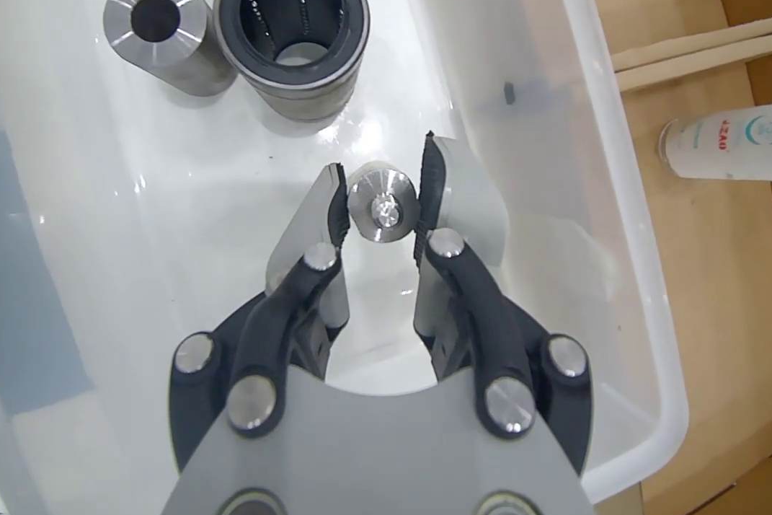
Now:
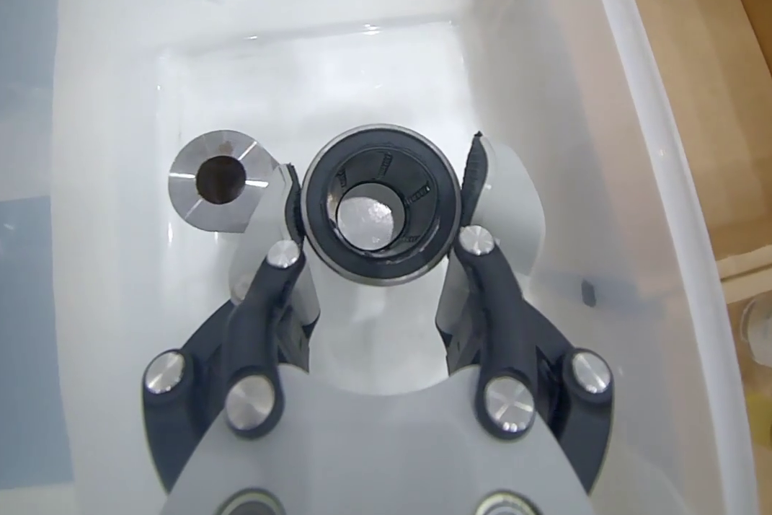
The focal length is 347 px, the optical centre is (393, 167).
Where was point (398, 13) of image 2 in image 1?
out of view
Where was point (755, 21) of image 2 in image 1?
out of view
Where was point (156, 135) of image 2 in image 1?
[87, 10]
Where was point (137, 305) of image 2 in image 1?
[105, 173]
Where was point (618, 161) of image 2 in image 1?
out of view
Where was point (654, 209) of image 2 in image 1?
out of view
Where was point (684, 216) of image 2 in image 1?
out of view
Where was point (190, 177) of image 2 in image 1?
[125, 18]
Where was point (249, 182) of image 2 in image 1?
[184, 18]
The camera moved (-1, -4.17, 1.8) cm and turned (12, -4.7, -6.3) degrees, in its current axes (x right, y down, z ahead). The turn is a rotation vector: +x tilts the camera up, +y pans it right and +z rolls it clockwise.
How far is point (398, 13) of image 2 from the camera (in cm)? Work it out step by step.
Same point in image 1: out of view, so can't triangulate
Depth by eye: about 19.3 cm
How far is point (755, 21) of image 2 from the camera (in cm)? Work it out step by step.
Same point in image 1: out of view, so can't triangulate
Depth by eye: about 21.8 cm
